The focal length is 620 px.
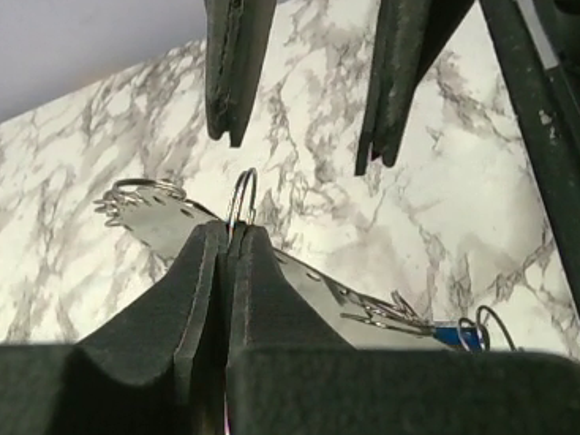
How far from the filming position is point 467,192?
0.444 metres

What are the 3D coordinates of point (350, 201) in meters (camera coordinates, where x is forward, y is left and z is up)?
(0.488, -0.046, 0.013)

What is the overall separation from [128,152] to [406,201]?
0.347 m

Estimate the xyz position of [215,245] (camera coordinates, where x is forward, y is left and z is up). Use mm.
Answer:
(127, 15, -6)

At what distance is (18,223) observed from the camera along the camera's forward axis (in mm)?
696

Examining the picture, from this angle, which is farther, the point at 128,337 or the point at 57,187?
the point at 57,187

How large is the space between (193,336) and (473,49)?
0.498 m

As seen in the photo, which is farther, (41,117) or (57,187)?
(41,117)

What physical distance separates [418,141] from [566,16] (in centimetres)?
13.9

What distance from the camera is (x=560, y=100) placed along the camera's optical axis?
45.8 centimetres

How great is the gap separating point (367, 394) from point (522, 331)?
366 mm

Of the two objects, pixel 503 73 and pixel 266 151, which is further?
pixel 266 151

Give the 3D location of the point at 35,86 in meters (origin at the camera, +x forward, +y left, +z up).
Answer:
(0.874, 0.372, 0.191)

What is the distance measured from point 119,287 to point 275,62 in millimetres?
284

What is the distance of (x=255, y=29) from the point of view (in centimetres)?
14.5

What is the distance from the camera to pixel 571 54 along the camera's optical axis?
1.442 ft

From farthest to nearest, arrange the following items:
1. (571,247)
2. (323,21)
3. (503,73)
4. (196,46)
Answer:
(196,46) > (323,21) > (503,73) > (571,247)

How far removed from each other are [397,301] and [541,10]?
0.924 feet

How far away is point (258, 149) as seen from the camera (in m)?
0.578

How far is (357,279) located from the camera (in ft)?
1.453

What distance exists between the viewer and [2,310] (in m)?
0.612

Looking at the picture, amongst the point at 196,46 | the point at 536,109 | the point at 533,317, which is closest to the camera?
the point at 533,317

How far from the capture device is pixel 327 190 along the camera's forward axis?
1.655 ft
